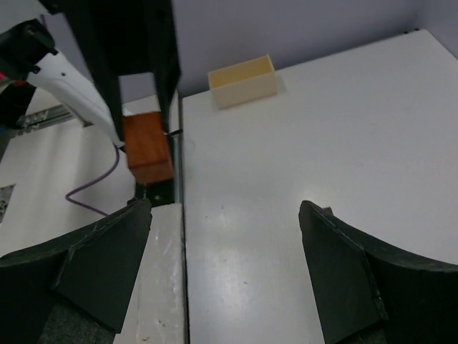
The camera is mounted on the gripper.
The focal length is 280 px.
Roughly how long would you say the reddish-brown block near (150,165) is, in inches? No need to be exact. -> Around 2 in long.
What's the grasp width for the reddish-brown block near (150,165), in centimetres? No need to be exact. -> Best guess: 3 cm.
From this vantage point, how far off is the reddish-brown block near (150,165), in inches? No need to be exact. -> I'd estimate 8 in.
